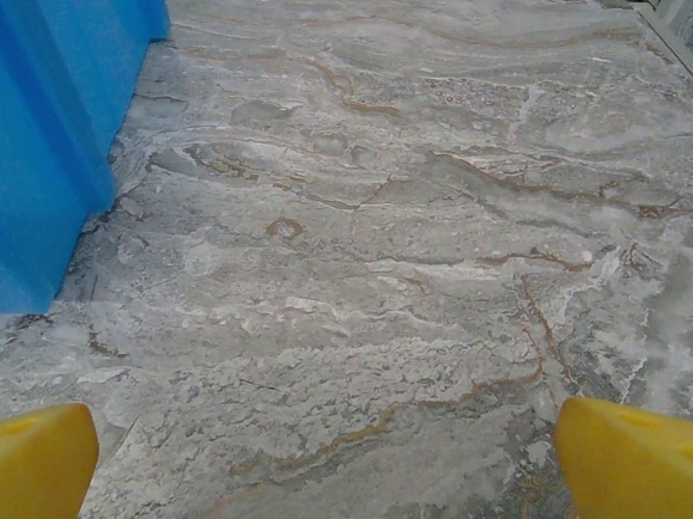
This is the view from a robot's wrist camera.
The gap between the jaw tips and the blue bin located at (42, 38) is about 14.3 centimetres.
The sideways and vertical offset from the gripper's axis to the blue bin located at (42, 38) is 8.8 centimetres left and 6.9 centimetres up.
